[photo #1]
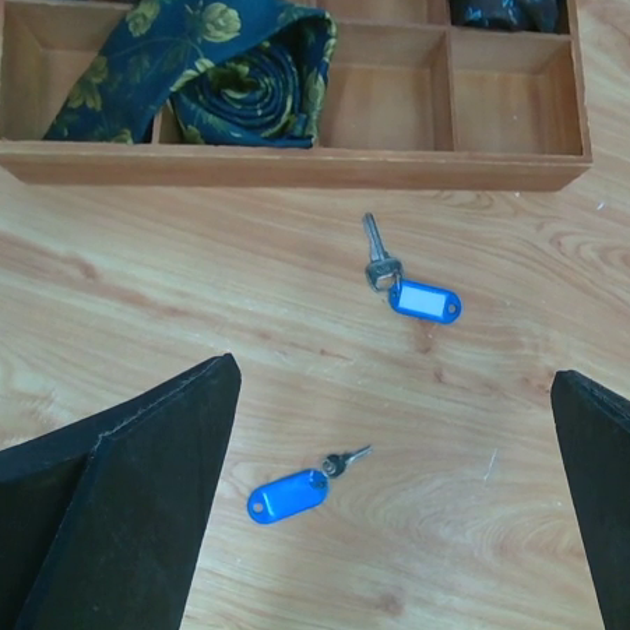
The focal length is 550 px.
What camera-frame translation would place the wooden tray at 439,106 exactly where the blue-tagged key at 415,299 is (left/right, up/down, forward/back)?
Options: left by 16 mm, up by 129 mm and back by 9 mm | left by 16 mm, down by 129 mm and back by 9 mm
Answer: left by 16 mm, down by 129 mm and back by 9 mm
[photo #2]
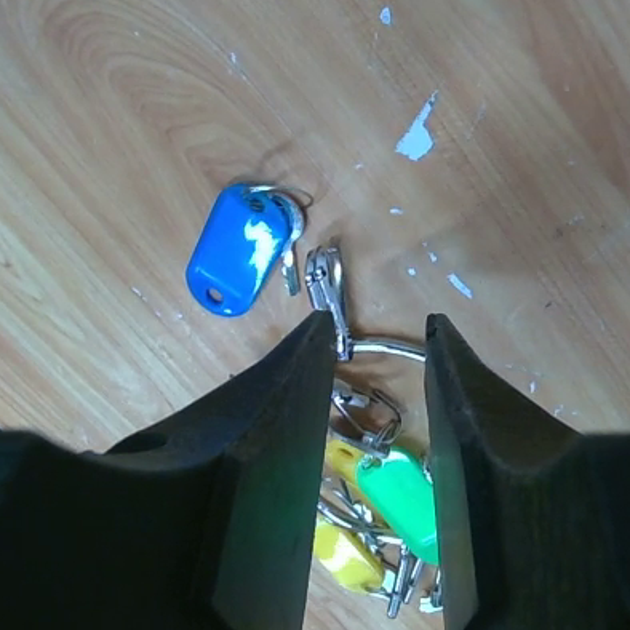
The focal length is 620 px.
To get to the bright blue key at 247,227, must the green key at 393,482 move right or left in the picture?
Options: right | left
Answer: left
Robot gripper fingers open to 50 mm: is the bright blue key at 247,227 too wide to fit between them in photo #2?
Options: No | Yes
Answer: No
